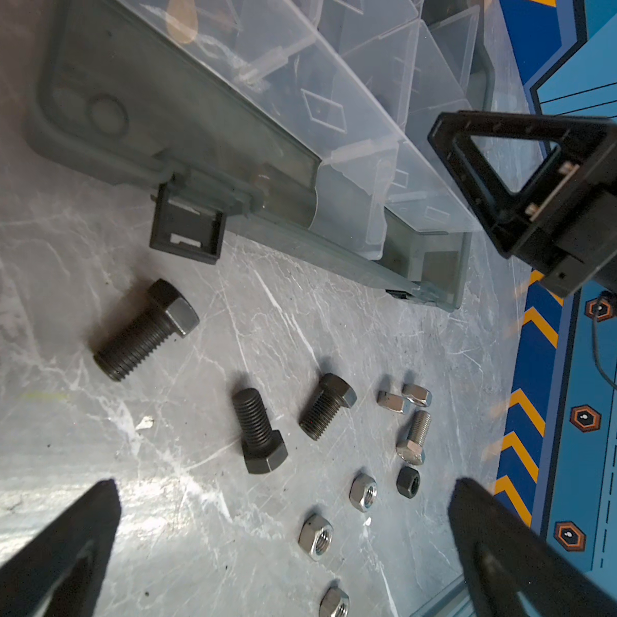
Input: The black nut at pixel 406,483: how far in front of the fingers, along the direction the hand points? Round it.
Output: 17 cm
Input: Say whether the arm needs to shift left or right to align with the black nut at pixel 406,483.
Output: right
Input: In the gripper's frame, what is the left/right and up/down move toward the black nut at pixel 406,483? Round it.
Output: right: 12 cm; down: 22 cm
